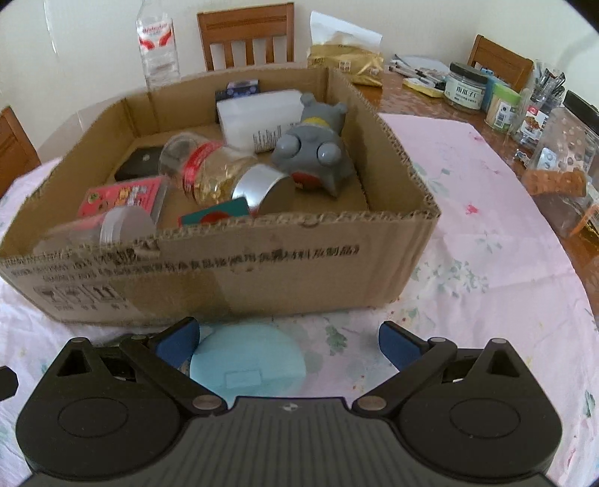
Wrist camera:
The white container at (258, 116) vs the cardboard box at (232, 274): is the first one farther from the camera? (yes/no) yes
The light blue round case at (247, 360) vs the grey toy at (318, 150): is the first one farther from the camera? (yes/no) no
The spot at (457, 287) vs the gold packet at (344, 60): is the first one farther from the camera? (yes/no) no
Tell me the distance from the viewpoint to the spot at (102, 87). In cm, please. 89.7 cm
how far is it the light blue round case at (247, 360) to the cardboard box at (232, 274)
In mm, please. 43 mm
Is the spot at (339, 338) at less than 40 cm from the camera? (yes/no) yes
